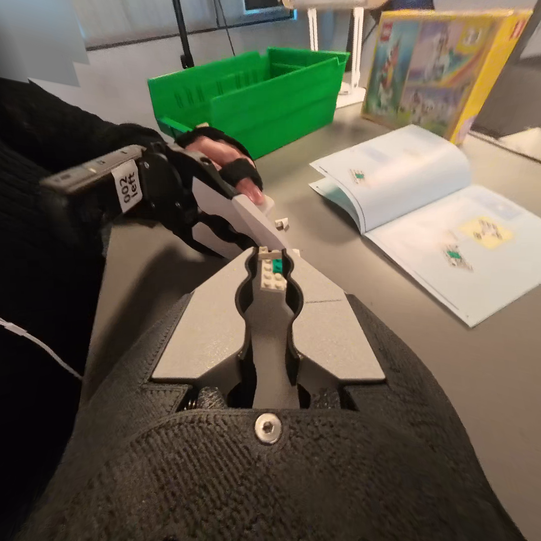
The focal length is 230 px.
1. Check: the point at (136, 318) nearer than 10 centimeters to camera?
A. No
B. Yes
A.
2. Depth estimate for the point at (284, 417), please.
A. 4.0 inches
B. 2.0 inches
B.
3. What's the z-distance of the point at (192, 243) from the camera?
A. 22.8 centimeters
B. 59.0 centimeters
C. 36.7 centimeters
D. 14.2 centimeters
A.
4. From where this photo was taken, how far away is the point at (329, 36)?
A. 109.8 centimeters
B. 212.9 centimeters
B.
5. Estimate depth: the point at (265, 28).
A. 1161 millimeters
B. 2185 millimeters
B.
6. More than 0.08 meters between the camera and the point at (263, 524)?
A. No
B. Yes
A.
